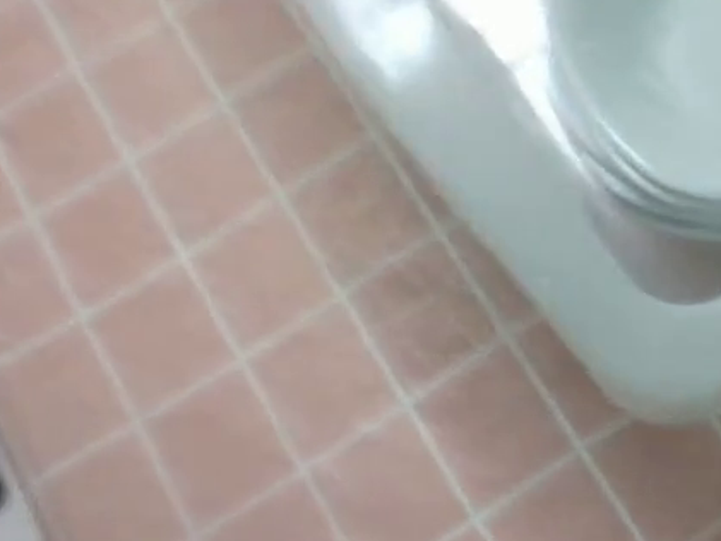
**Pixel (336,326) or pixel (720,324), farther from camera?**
Pixel (336,326), it's more distant.

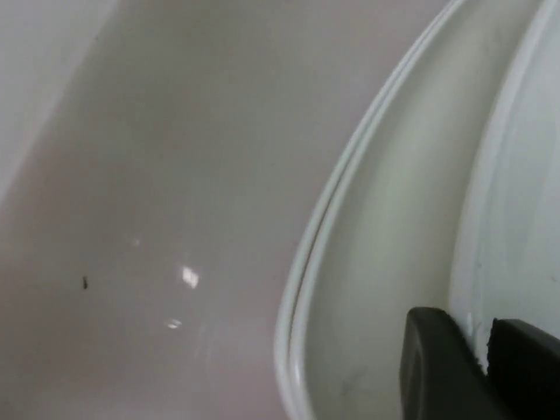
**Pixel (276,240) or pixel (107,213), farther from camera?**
Pixel (276,240), it's more distant.

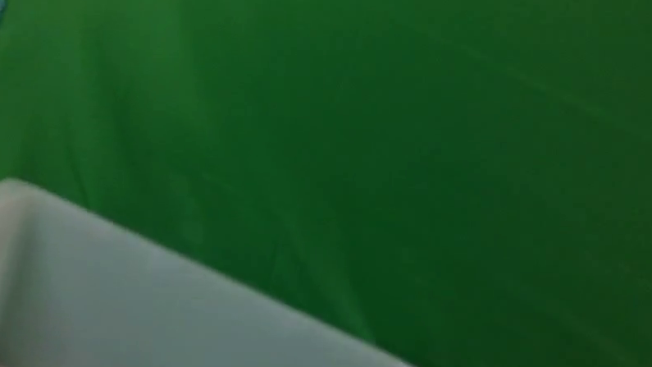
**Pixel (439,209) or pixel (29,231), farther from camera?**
Pixel (439,209), it's more distant.

